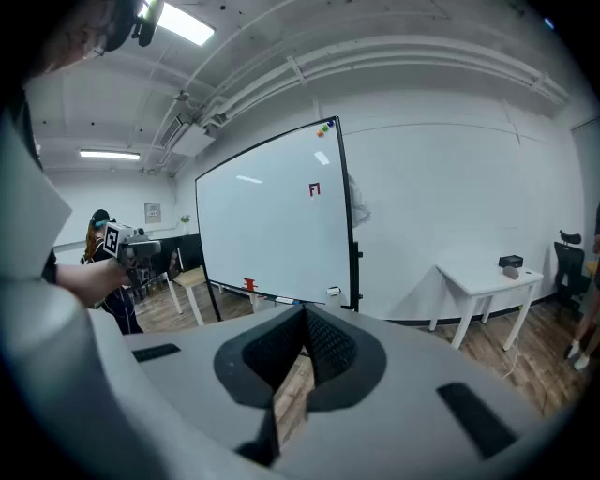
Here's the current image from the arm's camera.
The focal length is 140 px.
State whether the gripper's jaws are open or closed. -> The gripper looks closed, with its jaws meeting at the tips.
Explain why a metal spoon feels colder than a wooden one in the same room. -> Metal conducts heat away from your hand faster than wood does.
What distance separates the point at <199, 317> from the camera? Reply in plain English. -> Looking through the camera, the point at <199, 317> is about 1.331 metres away.
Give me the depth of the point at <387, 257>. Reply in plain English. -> The range from the camera to the point at <387, 257> is 1.317 metres.
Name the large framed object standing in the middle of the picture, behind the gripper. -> A whiteboard
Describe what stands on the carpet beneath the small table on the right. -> The floor is wood-look, not carpet.
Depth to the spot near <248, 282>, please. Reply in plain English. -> From the lens, the spot near <248, 282> is about 0.891 metres away.
